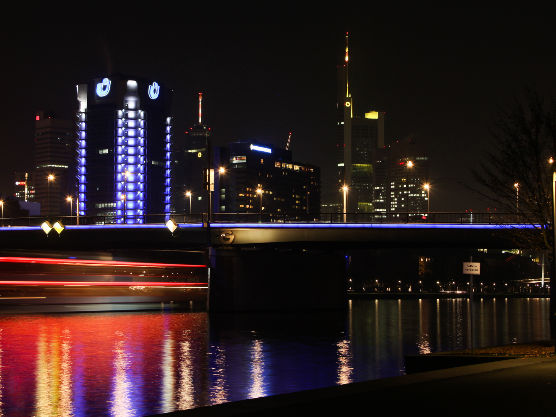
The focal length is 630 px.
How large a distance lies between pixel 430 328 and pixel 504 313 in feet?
95.2

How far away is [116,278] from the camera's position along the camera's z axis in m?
55.5

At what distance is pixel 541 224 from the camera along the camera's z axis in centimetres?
2721

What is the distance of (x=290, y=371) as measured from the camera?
974 inches

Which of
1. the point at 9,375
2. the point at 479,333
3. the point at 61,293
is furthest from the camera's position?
the point at 61,293

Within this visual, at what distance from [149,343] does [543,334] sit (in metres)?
27.3

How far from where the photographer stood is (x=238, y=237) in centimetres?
6408

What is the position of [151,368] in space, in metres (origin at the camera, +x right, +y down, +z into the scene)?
(-4.94, 6.27, 24.51)

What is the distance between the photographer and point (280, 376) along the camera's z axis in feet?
76.6

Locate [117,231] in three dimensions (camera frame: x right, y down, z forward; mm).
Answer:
(-16939, 2467, 66271)

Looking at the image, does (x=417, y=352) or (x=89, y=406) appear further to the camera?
(x=417, y=352)

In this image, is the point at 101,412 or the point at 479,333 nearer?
the point at 101,412

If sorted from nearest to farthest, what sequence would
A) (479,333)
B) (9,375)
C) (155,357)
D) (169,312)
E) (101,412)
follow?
(101,412) < (9,375) < (155,357) < (479,333) < (169,312)

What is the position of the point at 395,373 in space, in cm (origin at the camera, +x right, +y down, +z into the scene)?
(460, 642, 2443)

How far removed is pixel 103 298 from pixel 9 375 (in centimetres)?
3288

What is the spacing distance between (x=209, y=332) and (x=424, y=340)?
1447 centimetres

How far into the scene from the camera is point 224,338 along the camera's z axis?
127 feet

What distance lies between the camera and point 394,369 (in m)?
25.6

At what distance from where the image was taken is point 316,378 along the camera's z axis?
22821mm

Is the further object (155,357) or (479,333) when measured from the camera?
(479,333)

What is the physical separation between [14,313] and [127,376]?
109ft

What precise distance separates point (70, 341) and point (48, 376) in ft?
41.3

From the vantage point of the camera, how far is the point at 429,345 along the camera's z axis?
116ft
